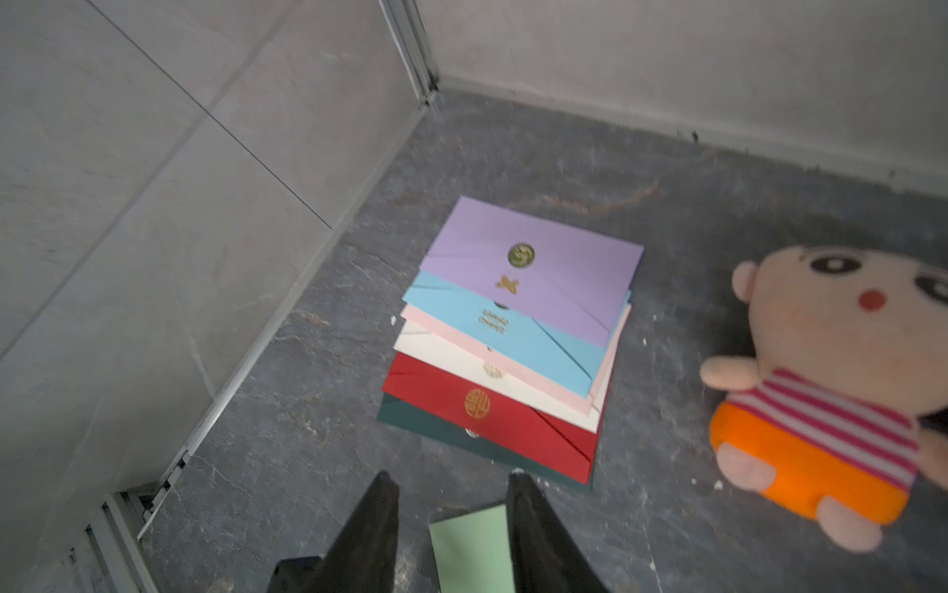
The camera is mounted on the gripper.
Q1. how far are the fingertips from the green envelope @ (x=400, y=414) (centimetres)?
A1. About 27.1 centimetres

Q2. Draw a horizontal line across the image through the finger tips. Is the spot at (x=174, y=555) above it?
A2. No

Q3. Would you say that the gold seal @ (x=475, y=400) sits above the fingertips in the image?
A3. Yes

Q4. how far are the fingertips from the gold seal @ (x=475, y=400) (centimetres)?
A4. About 24.1 centimetres

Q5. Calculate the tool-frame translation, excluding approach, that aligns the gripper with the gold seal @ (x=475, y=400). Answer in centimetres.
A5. Right: 1.6 centimetres; down: 14.6 centimetres

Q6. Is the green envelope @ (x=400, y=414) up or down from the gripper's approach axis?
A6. Down

